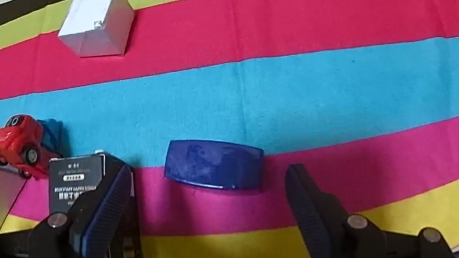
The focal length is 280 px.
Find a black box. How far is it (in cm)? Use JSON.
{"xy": [68, 190], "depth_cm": 12.5}
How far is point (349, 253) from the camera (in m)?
0.062
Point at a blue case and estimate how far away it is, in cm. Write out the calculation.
Position in the image: (214, 163)
Endpoints: (165, 160), (263, 169)
Apparent size = √((263 - 165)² + (169 - 160)²) = 98 px
Real size ≈ 4.9 cm
Distance from the camera = focal length × real size / apparent size = 280 × 4.9 / 98 = 14.0 cm
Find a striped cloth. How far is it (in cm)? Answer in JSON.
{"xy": [249, 38], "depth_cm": 18.9}
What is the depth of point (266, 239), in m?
0.134
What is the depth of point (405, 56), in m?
0.160
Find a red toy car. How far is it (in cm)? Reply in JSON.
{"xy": [20, 146], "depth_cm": 13.5}
